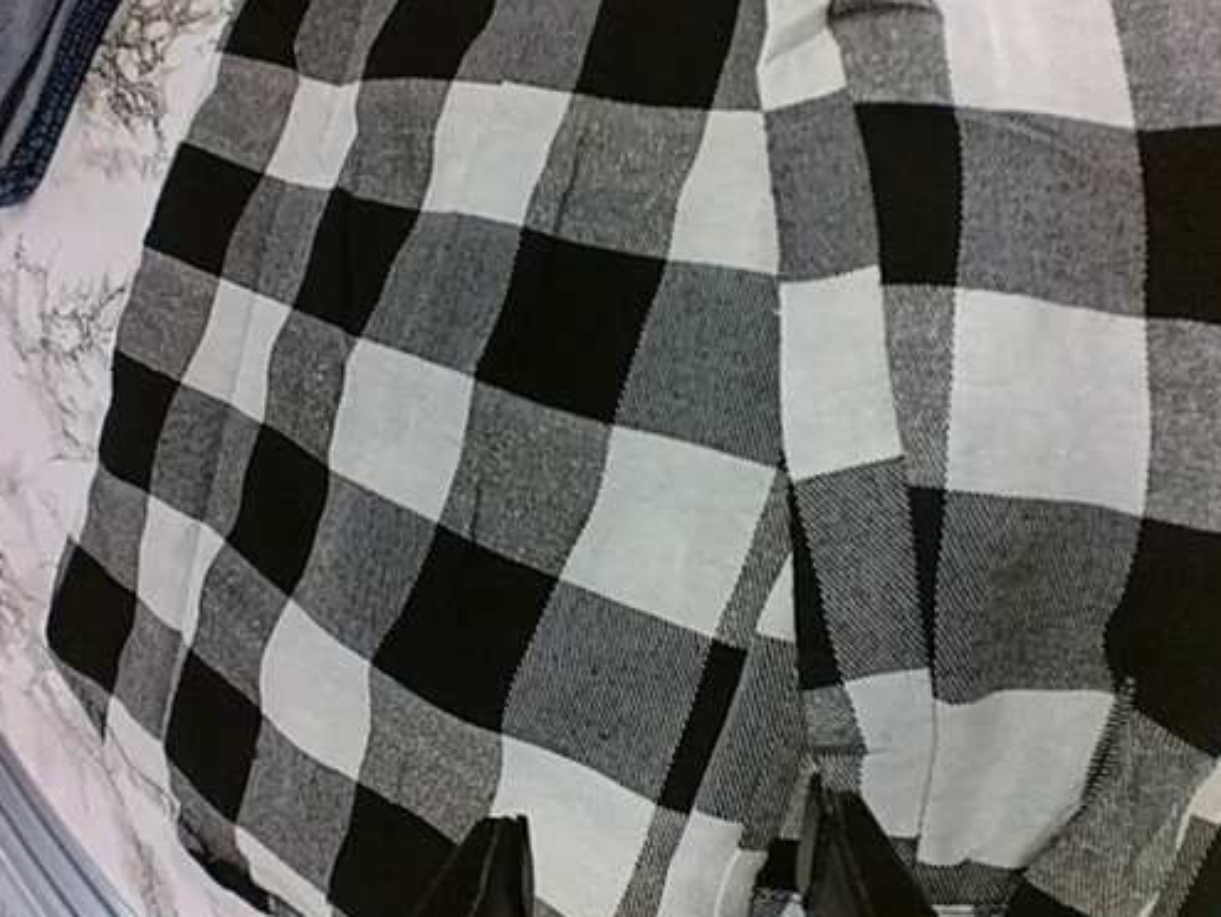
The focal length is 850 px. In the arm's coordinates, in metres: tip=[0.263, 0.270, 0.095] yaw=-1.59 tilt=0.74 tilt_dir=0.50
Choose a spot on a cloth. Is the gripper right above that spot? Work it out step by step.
Cloth: pixel (757, 317)
Where the gripper would land: (791, 740)
Offset right in the picture ≈ -0.006 m
Offset up in the picture ≈ 0.087 m
Picture right, in the arm's axes = (cos(yaw), sin(yaw)) = (cos(-1.59), sin(-1.59)) = (-0.019, -1.000)
Picture up, in the arm's axes = (-sin(yaw), cos(yaw)) = (1.000, -0.019)
Move = offset right × picture right + offset up × picture up = -0.006 × (-0.019, -1.000) + 0.087 × (1.000, -0.019) = (0.087, 0.004) m
Goal = tip + move = (0.263, 0.270) + (0.087, 0.004) = (0.350, 0.274) m
Length of the move = √(0.087² + 0.004²) = 0.087 m
Lined up (within 0.02 m)? 0.087 ≥ 0.02, so no
